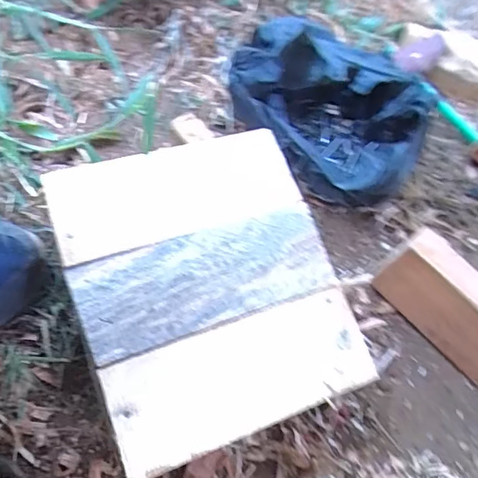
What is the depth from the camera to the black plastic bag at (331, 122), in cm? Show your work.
Edge pixels: (231, 62), (418, 156)
True size parallel to the image plane ≈ 25.8 cm
Size in pixels = √((418 − 231)² + (156 − 62)²) = 209 px
Focal length ≈ 480 px
Depth = focal length × true size ÷ size in pixels = 480 × 25.8 ÷ 209 = 59.3 cm
